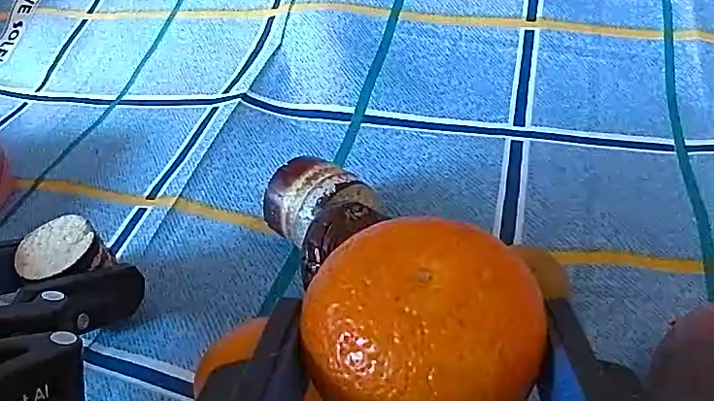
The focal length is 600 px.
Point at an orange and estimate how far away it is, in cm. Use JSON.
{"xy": [424, 330], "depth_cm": 9.8}
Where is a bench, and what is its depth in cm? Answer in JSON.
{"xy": [606, 121], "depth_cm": 28.0}
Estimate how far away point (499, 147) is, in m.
0.27
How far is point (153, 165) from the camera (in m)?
0.27
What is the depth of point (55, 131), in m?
0.30
